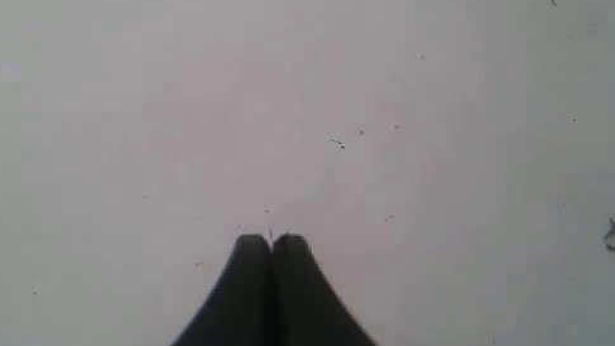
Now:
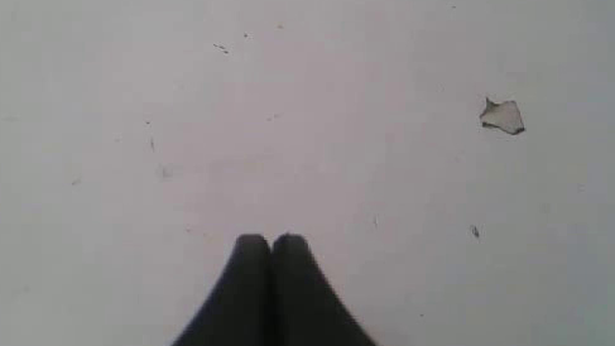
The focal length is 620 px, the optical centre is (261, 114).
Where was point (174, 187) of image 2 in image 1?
hidden
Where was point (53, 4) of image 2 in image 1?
[185, 90]
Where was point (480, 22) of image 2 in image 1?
[601, 137]
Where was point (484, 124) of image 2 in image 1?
[608, 246]
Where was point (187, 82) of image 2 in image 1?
[305, 175]
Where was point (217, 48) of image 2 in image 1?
[334, 143]
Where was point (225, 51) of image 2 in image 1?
[342, 147]
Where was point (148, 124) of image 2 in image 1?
[267, 213]
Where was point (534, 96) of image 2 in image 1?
out of view
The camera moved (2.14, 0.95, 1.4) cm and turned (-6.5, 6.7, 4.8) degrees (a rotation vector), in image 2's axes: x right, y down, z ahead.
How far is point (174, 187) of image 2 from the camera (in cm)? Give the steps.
In image 1: hidden, so can't triangulate
Depth by eye ≈ 25.1 cm
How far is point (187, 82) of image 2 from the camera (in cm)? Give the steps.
In image 1: (305, 175)
Lens distortion: small
Without the rotation = (305, 175) rotated by (6.5, -6.7, -4.8) degrees = (234, 104)
Parallax in x = 234 - 187 = 47 px
Pixels from centre = 234 - 261 = -27 px
Depth = (focal length * move right - pixels from centre * move ahead) / parallax = (620 * 2.14 - (-27) * 1.4) / 47 = (1326.8 - (-37.8)) / 47 = 1364.6 / 47 = 29.0 cm
